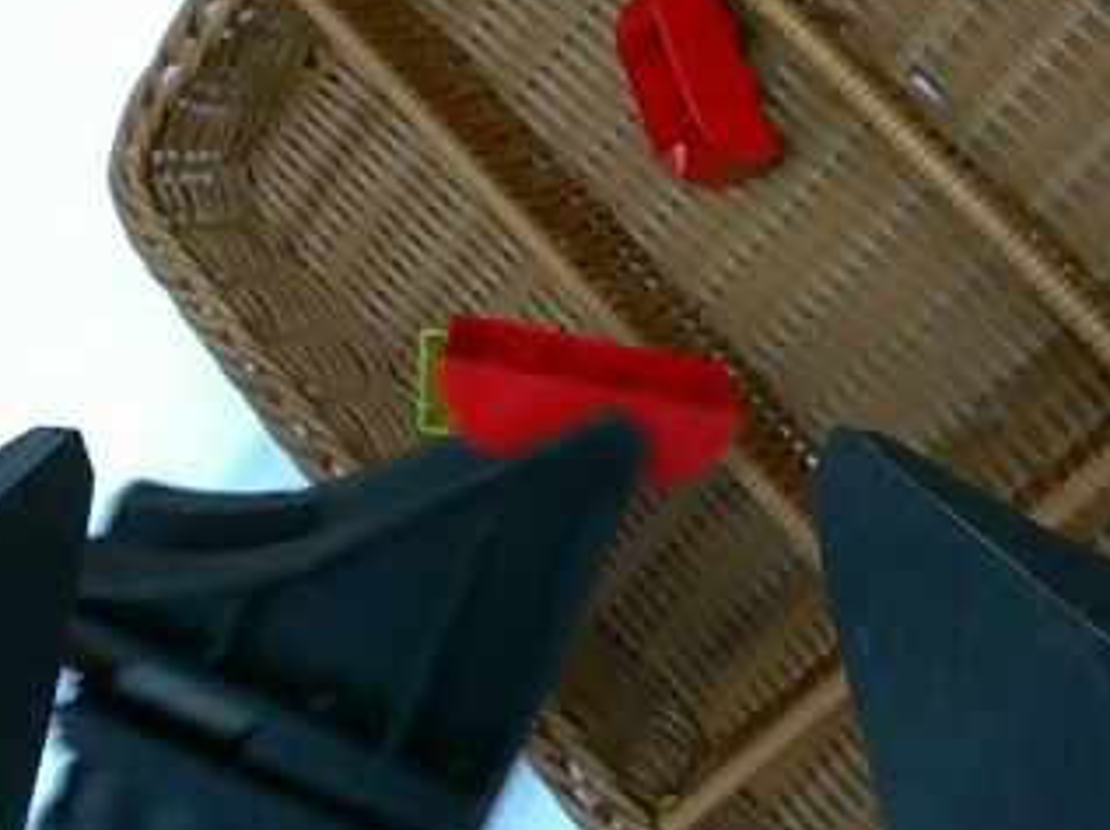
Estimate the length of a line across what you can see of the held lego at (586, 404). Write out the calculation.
Physical span: about 6.8 cm
Opposite edges: (425, 375), (742, 432)
Span in pixels = sqrt((742 - 425)^2 + (432 - 375)^2) = 322 px
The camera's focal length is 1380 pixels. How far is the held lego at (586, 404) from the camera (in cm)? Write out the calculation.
Distance from the camera = focal length * physical span / span in pixels = 1380 * 6.8 / 322 = 29.1 cm
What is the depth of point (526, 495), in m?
0.274
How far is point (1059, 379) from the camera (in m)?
0.353
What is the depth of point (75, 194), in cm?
54.4
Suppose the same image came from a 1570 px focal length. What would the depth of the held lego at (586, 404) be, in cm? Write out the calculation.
Distance from the camera = focal length * physical span / span in pixels = 1570 * 6.8 / 322 = 33.2 cm
